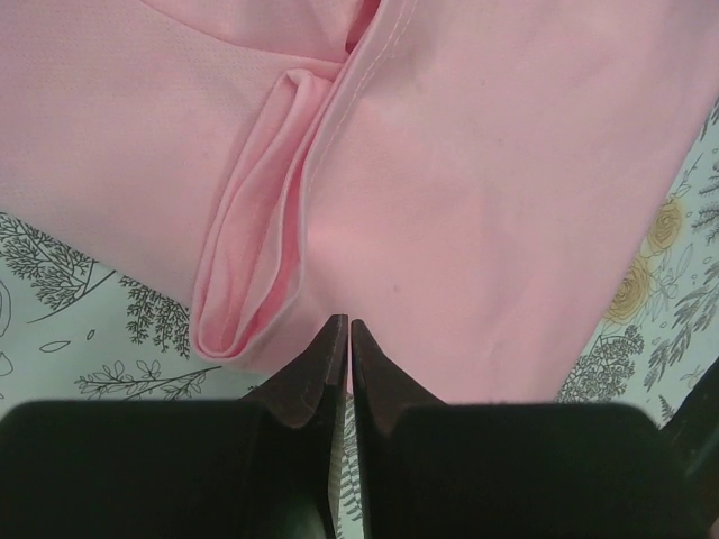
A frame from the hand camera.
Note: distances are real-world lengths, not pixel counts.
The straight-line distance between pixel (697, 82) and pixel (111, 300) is 27.2 cm.
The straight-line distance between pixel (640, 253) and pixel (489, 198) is 11.6 cm.
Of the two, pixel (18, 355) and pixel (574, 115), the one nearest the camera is pixel (18, 355).
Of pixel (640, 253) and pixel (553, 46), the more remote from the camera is pixel (640, 253).
